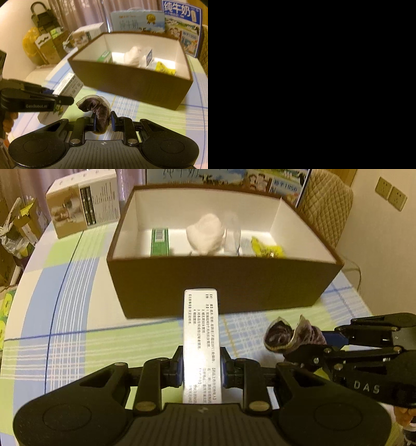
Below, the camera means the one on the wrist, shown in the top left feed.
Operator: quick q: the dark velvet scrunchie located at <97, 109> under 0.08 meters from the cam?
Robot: no
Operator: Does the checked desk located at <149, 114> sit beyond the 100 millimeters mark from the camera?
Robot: yes
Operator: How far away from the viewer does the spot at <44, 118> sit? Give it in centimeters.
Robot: 15 centimeters
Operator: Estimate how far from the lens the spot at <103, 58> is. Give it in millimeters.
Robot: 347 millimeters
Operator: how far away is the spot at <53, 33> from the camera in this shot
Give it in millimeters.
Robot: 1123 millimeters
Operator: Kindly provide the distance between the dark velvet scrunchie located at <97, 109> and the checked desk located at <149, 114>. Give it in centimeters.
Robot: 17 centimeters
